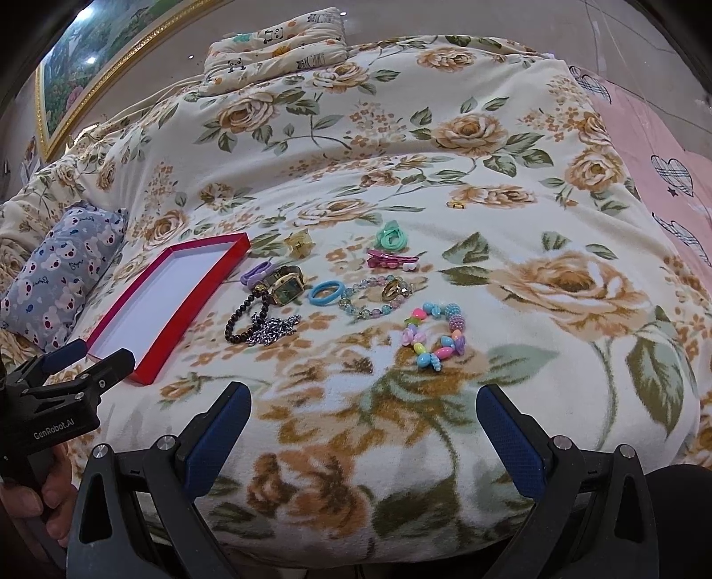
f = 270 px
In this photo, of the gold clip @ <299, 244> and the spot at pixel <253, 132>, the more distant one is the spot at pixel <253, 132>.
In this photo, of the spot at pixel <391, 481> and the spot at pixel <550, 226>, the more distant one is the spot at pixel <550, 226>.
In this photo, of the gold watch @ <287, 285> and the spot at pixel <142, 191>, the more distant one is the spot at pixel <142, 191>.
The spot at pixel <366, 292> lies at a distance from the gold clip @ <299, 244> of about 14.0 cm.
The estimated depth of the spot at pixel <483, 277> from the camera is 23.9 cm.
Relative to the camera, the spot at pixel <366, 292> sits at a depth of 26.2 cm.
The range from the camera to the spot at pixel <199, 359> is 23.1 cm.
